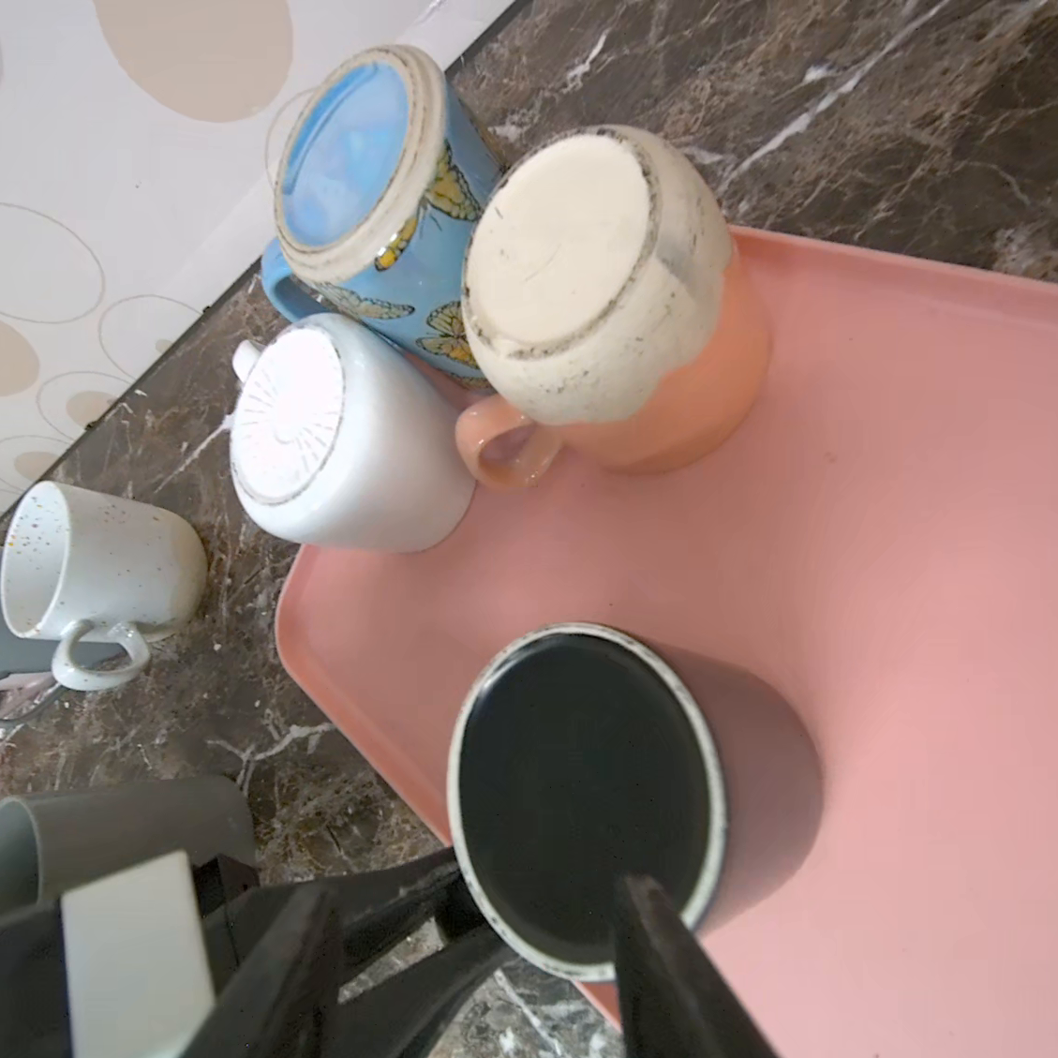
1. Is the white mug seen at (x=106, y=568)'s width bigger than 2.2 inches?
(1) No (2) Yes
(2) Yes
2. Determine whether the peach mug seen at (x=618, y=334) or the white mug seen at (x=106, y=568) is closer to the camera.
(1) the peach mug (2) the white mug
(1) the peach mug
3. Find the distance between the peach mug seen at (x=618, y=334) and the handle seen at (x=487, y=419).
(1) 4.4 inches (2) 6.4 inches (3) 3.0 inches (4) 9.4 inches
(3) 3.0 inches
